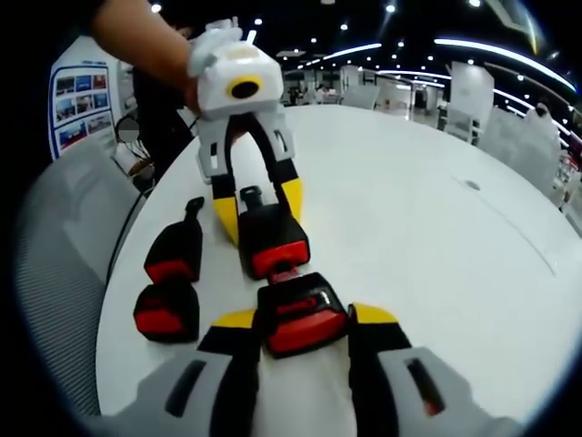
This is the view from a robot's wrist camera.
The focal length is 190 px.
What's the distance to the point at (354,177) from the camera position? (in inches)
11.2 inches
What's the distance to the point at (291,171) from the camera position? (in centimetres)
18.1 centimetres
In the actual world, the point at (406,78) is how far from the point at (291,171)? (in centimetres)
654.8 centimetres
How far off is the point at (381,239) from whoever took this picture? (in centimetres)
17.6 centimetres
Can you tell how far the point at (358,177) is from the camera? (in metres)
0.285 metres
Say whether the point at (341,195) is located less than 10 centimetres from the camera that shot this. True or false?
false
